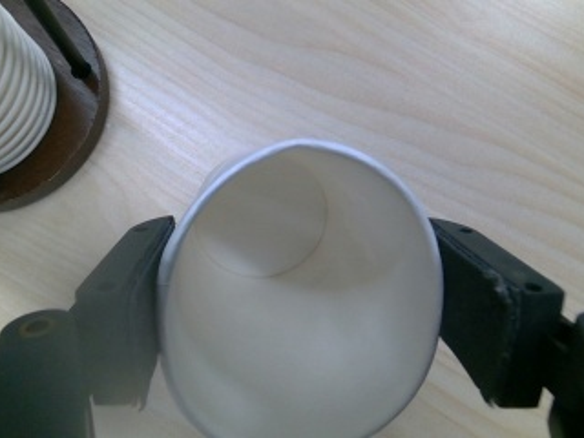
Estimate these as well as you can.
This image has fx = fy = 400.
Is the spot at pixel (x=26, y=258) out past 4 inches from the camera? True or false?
true
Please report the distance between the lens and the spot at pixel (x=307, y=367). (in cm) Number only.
10.2
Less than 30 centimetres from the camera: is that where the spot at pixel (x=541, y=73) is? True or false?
true
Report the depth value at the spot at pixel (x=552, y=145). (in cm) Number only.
19.9
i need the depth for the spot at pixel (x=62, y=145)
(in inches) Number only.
6.3
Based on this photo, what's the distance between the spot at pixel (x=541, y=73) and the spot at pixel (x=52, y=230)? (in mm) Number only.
243
